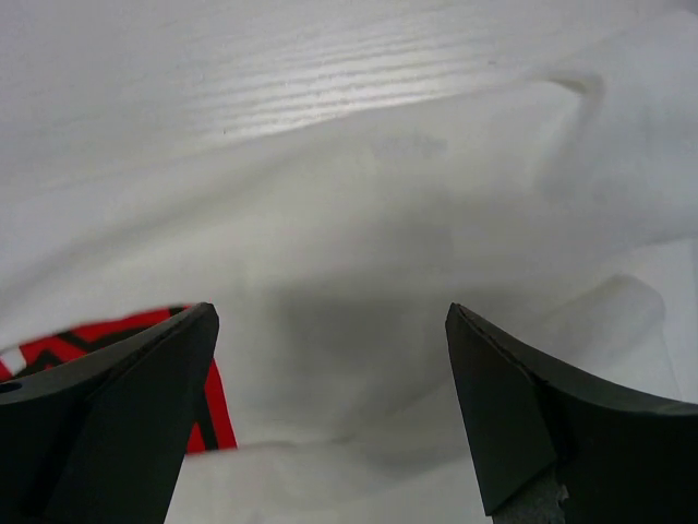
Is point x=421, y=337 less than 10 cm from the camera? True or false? false
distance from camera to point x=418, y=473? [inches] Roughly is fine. 8 in
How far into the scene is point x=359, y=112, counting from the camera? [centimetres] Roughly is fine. 17 cm
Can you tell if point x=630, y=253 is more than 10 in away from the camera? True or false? false
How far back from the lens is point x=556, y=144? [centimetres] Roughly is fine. 17 cm
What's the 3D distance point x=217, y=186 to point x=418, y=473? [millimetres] 166 mm
